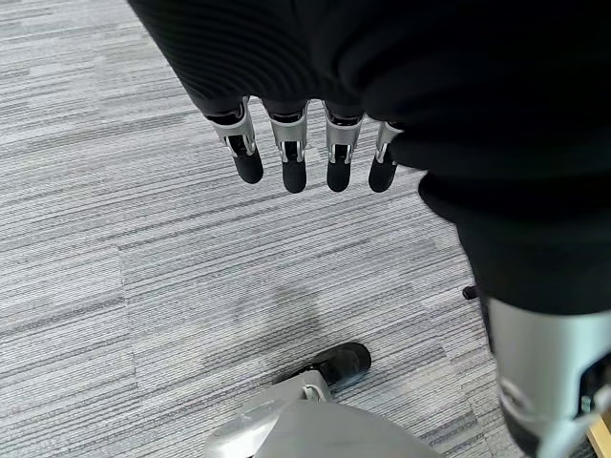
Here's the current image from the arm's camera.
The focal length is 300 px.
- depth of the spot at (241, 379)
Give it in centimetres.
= 51
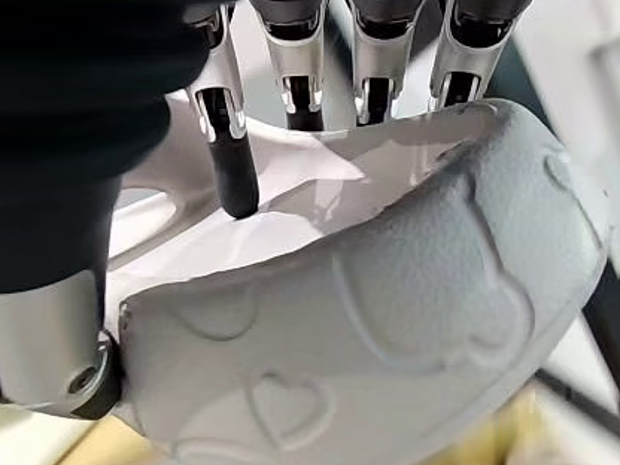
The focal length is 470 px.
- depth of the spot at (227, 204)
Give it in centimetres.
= 16
